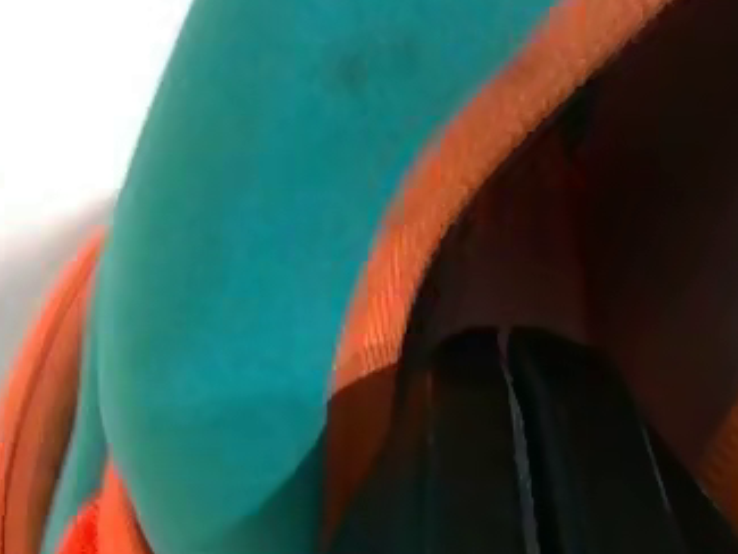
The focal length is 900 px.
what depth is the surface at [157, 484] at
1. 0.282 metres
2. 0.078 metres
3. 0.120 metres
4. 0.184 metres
2
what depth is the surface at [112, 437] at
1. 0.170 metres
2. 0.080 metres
2
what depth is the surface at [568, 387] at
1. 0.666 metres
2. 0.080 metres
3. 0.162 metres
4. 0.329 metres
2
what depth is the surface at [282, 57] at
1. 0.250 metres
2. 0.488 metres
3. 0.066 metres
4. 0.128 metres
3
